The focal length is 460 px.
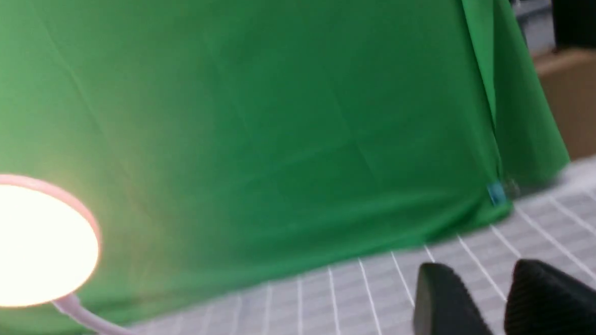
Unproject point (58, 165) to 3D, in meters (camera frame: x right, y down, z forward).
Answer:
(-0.330, -0.003, 0.637)

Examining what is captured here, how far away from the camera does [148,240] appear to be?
67.7 cm

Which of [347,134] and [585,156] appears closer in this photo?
[347,134]

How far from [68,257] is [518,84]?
1.921 ft

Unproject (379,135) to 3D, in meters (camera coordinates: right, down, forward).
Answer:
(0.112, -0.044, 0.629)

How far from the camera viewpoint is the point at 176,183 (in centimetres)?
64.8

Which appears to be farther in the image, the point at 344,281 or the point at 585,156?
the point at 585,156

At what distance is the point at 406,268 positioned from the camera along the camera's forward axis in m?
0.615

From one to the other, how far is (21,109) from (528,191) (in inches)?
28.80

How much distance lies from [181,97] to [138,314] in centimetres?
34.9

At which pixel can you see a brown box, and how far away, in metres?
(575, 100), 0.690 metres

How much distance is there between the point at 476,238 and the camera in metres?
0.631

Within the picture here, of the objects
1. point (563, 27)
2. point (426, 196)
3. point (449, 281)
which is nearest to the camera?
point (449, 281)

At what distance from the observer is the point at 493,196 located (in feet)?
2.149

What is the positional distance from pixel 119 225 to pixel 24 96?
8.38 inches

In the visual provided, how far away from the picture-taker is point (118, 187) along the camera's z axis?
64.9 centimetres

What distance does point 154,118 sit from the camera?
616 mm

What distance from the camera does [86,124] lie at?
0.618 meters
